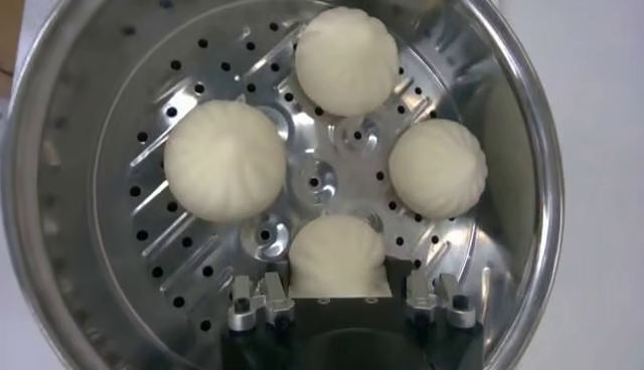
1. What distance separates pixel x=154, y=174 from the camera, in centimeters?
Its depth is about 21.4 cm.
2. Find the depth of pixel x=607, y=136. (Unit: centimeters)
Depth: 37.3 cm.
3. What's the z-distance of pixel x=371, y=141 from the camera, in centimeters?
Estimated at 25.6 cm.
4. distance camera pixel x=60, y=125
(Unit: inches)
Approximately 6.5 in.
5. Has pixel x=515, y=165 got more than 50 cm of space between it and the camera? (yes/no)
no
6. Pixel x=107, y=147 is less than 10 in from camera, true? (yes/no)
yes
